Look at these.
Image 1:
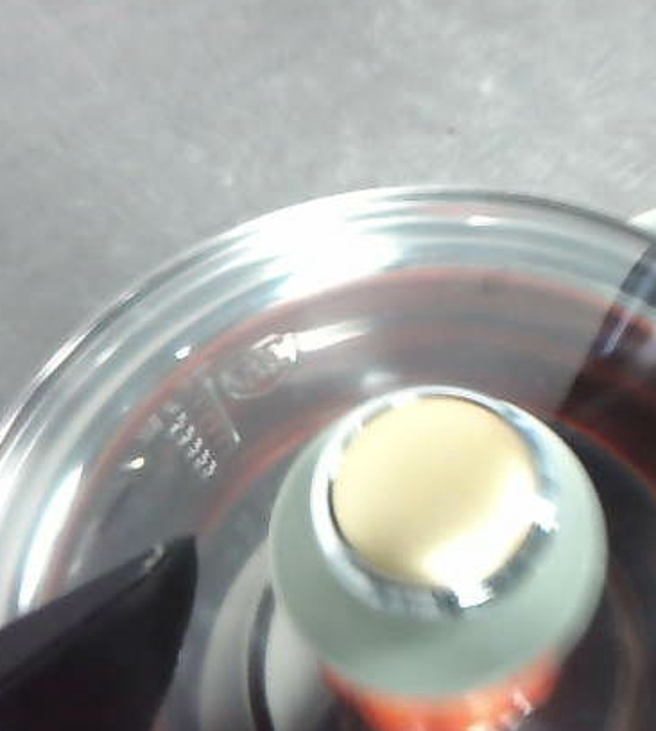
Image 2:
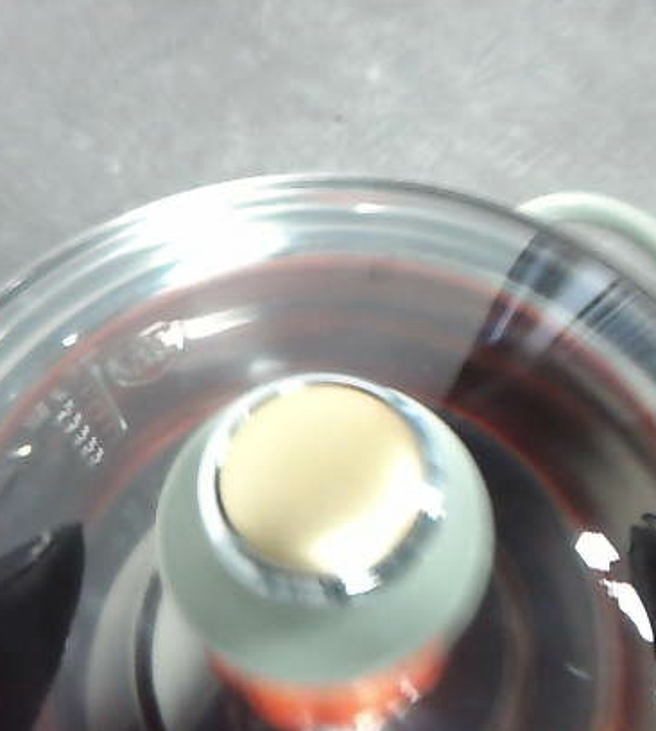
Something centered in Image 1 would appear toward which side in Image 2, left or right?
left

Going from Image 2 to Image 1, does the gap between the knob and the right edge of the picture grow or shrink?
shrink

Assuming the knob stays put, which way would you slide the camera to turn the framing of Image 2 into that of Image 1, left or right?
left

